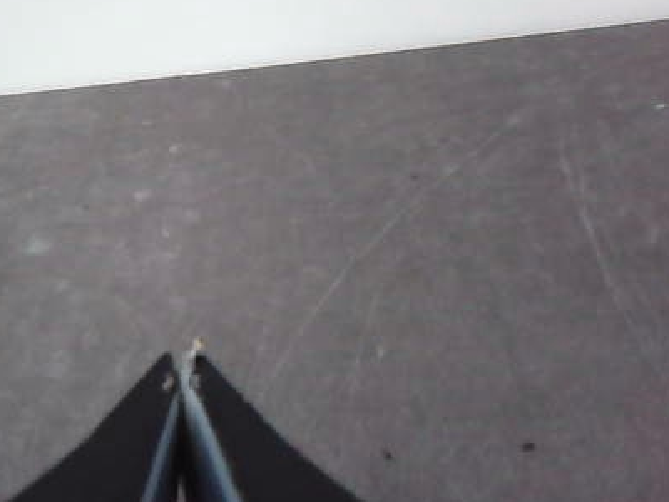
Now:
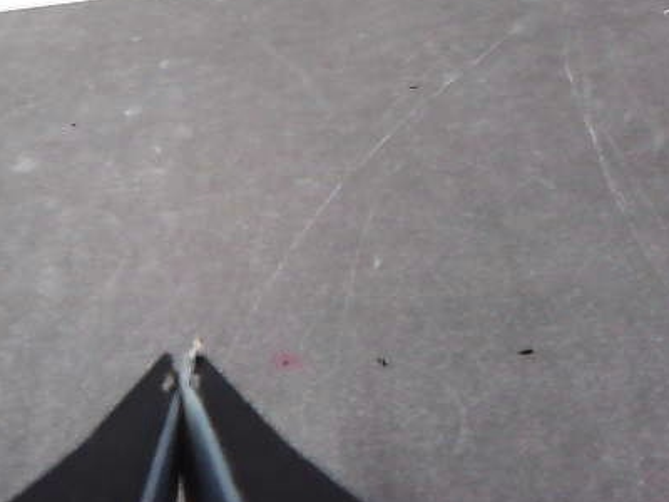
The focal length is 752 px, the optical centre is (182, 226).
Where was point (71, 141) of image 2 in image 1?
[82, 224]
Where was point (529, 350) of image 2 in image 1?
[530, 445]
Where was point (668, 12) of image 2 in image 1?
[659, 107]
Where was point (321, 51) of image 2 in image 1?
[325, 139]
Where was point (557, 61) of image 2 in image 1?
[553, 153]
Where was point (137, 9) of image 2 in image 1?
[148, 94]
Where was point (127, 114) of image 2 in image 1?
[138, 198]
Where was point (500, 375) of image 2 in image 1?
[503, 471]
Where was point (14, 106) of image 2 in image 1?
[28, 187]
